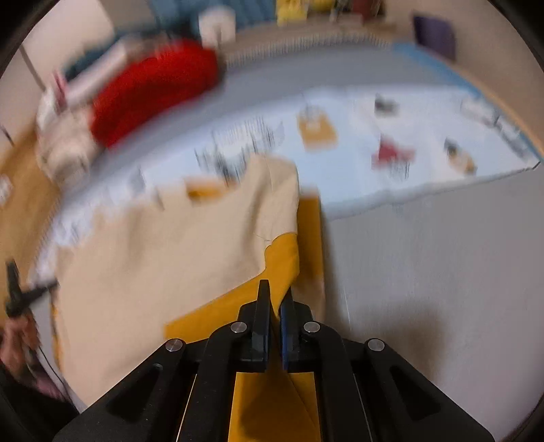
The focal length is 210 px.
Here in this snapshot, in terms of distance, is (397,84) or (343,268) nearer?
(343,268)

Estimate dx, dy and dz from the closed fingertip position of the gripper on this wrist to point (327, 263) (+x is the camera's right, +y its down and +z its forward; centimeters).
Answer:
(5.6, -0.2, 8.3)

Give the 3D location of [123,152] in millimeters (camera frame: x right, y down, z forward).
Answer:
(-576, -300, 615)

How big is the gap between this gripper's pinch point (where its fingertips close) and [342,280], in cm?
9.8

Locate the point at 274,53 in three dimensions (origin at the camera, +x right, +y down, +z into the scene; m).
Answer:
(0.008, -0.843, 0.730)

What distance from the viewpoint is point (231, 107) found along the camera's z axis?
473 millimetres

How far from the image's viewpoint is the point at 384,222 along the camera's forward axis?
8.41 inches

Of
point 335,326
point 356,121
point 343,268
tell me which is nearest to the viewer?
point 335,326

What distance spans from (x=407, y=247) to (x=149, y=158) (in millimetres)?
601

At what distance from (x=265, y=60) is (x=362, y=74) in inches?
19.53

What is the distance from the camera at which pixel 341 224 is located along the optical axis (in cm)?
22.8

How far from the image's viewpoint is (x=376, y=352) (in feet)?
0.200

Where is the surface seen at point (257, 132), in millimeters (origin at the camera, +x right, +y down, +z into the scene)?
(-29, -189, 372)

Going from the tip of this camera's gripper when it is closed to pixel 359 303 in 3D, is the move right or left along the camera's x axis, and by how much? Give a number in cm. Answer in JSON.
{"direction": "right", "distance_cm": 8.2}

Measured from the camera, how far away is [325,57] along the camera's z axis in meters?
0.545

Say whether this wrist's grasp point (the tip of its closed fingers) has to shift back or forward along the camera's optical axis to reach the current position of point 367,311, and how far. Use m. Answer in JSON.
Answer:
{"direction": "forward", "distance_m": 0.046}

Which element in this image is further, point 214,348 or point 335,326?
point 335,326

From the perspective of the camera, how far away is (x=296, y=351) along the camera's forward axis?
70 mm

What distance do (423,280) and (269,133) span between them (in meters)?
0.337

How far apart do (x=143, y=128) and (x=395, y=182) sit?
88.1cm

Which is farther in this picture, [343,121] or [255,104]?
[255,104]

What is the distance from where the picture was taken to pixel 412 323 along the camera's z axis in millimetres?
153

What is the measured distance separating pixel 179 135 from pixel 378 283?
1.843ft

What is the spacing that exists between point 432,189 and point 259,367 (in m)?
0.278

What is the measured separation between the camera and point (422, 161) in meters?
0.235

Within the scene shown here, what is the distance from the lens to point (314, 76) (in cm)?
45.8

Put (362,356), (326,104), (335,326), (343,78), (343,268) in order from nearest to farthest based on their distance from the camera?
(362,356)
(335,326)
(343,268)
(326,104)
(343,78)
